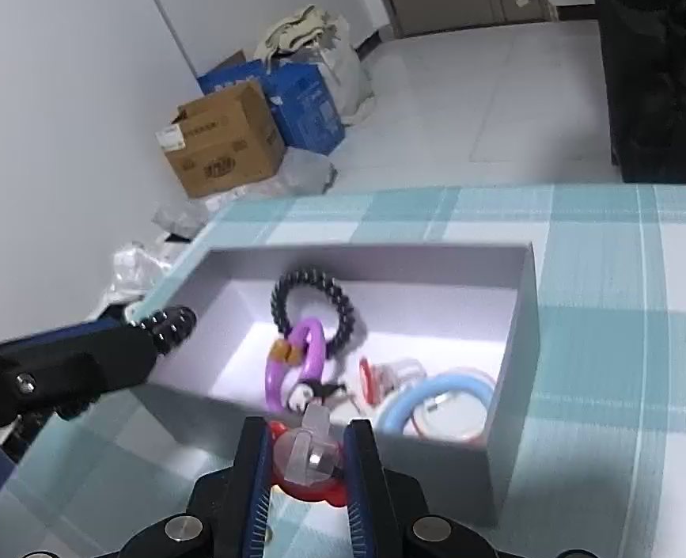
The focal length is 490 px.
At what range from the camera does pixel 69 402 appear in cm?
11.6

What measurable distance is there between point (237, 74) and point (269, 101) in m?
0.131

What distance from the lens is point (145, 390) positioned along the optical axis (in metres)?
0.214

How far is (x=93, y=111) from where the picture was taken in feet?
3.478

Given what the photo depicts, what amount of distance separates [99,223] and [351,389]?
3.525 ft

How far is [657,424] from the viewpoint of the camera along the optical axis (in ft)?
0.556

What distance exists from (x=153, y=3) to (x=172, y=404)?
54.28 inches

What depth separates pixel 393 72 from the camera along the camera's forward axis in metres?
1.964

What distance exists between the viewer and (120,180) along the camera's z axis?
115.2 cm

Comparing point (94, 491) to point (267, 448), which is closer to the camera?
point (267, 448)

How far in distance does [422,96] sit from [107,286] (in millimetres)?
1227

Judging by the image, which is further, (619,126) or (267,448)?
(619,126)

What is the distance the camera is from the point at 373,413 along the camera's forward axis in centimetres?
22.6

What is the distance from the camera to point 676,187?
0.896 ft

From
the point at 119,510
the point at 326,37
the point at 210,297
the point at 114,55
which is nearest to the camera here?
the point at 119,510

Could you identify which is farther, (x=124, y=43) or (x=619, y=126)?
(x=124, y=43)

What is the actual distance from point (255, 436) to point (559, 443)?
0.460ft

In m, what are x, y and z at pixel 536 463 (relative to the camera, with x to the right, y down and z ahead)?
(0.081, 0.075, 0.180)

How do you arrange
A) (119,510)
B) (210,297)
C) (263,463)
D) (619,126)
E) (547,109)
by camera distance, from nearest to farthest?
(263,463) → (119,510) → (210,297) → (619,126) → (547,109)

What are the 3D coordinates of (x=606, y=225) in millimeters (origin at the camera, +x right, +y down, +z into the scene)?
(165, -35, 272)

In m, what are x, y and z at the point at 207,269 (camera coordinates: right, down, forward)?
(-0.078, -0.006, 0.276)

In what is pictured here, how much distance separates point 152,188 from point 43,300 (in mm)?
429

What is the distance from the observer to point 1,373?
0.320 feet
